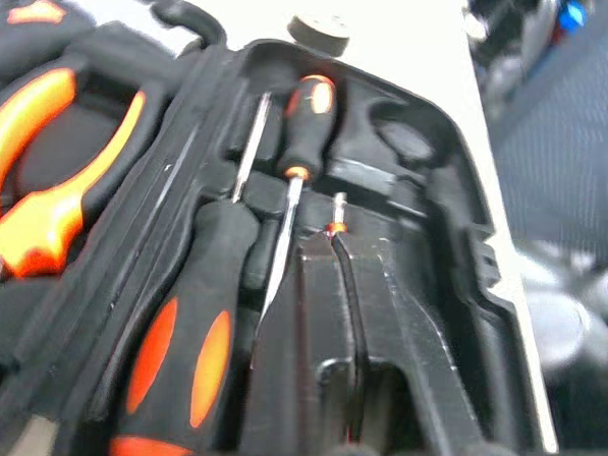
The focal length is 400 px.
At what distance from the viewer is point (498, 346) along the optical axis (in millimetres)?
155

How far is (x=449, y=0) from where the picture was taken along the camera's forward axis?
0.485 meters

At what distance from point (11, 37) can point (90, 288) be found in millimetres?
119

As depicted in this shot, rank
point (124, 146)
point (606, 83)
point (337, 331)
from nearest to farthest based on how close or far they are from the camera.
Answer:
point (337, 331) < point (124, 146) < point (606, 83)

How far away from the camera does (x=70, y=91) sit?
0.163 metres

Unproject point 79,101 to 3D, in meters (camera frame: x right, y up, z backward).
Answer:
(-0.094, 0.053, -0.166)

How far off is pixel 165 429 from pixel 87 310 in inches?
1.49

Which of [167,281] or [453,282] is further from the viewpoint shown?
[453,282]

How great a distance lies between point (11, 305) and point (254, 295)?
6.9 cm

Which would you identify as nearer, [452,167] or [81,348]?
[81,348]

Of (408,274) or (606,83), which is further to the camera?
(606,83)

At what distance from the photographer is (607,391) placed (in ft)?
1.109

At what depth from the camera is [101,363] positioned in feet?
0.333

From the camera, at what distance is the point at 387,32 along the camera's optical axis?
36.7 cm

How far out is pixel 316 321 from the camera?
0.061 m

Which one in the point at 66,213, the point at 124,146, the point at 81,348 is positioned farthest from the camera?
the point at 124,146

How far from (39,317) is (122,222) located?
0.118 feet

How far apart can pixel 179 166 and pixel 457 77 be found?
0.308 metres

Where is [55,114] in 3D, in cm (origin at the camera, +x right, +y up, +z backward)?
(-9.8, 4.5, -15.6)

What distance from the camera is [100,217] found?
0.409 feet

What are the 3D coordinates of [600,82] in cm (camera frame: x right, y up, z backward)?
(67.1, 33.0, -91.0)

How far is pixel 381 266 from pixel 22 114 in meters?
0.141

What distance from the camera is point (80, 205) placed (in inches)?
5.02
